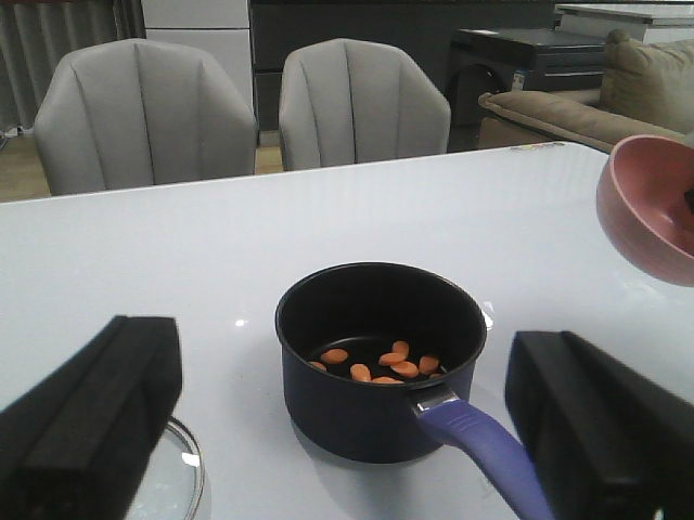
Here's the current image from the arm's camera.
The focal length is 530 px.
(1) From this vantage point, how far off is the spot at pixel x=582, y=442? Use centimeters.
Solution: 8.2
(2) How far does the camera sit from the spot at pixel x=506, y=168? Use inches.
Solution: 40.0
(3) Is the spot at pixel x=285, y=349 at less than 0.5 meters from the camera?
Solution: Yes
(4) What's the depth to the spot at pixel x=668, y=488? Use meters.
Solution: 0.073
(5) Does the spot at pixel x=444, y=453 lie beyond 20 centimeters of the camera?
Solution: Yes
